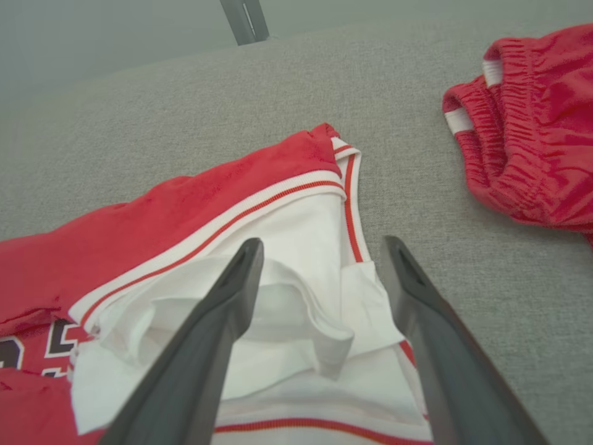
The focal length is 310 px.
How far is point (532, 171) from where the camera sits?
0.413 ft

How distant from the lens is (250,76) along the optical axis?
272mm

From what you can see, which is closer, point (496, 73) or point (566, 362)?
point (566, 362)

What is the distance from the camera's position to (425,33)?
0.821 feet

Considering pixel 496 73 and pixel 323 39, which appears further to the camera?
pixel 323 39

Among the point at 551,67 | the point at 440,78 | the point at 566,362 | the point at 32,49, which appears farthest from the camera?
the point at 32,49

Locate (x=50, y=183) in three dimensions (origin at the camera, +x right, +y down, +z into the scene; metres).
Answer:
(-0.216, -0.034, 0.268)

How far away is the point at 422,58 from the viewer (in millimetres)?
232

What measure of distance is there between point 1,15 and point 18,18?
0.110 ft

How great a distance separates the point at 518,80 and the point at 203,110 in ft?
0.743

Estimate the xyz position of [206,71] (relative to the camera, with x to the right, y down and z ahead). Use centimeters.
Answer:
(-8.8, -14.8, 29.9)

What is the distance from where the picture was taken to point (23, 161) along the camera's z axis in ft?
1.006

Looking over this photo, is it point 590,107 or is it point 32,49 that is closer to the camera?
point 590,107

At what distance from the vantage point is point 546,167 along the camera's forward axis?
0.132m

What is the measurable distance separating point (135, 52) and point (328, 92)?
1.954ft

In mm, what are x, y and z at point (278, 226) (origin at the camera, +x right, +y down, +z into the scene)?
(-10, 2, 161)

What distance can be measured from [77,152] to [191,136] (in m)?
0.124

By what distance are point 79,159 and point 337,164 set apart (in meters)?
0.236

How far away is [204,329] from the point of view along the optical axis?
73 millimetres

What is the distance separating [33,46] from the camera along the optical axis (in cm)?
63.1

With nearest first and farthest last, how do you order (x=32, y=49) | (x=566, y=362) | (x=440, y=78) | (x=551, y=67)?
(x=566, y=362)
(x=551, y=67)
(x=440, y=78)
(x=32, y=49)

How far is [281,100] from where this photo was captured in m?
0.241

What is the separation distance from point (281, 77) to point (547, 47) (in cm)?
18.6
